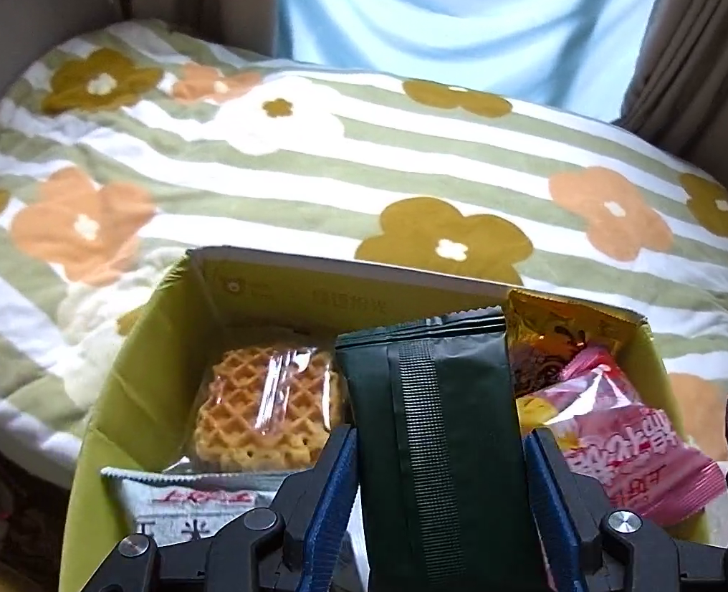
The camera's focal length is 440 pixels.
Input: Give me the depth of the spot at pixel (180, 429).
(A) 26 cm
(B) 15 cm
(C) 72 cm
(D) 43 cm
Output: (A) 26 cm
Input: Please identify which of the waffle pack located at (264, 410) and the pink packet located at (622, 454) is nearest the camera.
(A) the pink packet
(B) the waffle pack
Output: (A) the pink packet
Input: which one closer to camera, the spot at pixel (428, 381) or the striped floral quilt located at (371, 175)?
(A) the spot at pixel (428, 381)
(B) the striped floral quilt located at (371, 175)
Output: (A) the spot at pixel (428, 381)
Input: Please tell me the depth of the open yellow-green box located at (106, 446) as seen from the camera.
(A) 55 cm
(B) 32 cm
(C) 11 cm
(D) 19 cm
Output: (D) 19 cm
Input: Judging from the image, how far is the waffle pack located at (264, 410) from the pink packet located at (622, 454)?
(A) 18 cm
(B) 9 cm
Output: (A) 18 cm
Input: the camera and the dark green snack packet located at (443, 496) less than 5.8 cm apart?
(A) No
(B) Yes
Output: (A) No
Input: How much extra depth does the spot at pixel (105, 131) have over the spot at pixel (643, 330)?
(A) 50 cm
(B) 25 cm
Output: (A) 50 cm
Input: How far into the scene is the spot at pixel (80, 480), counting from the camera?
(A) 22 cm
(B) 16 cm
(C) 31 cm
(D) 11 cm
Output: (B) 16 cm
